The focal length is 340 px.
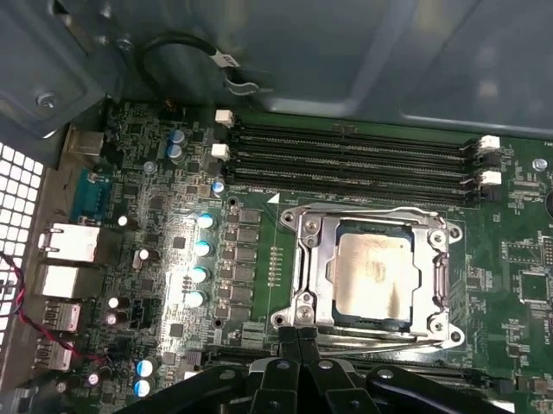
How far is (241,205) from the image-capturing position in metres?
0.193

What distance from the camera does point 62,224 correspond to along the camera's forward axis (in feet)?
0.524

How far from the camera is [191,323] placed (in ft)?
0.590

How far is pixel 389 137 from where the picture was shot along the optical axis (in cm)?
20.1

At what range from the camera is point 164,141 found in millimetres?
200

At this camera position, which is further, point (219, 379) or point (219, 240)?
point (219, 240)

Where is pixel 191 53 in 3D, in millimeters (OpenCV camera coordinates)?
(-39, -74, 159)

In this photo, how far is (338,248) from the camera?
18.3 centimetres

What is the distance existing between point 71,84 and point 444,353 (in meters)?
0.217

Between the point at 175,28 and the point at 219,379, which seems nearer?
the point at 219,379

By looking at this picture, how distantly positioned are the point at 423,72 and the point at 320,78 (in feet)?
0.160

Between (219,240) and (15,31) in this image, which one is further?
(219,240)

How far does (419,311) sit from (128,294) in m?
0.153

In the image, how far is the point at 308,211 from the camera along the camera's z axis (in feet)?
0.623

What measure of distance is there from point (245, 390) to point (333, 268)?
8.8 centimetres

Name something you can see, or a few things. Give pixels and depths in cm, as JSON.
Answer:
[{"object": "board", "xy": [156, 260], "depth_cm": 18.6}, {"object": "thin lever", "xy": [380, 349], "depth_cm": 17.7}, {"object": "cover", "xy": [373, 216], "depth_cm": 19.0}]

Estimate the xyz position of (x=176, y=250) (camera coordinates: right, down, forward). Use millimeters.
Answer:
(-53, 22, 187)

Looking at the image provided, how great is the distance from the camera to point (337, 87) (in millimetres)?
181
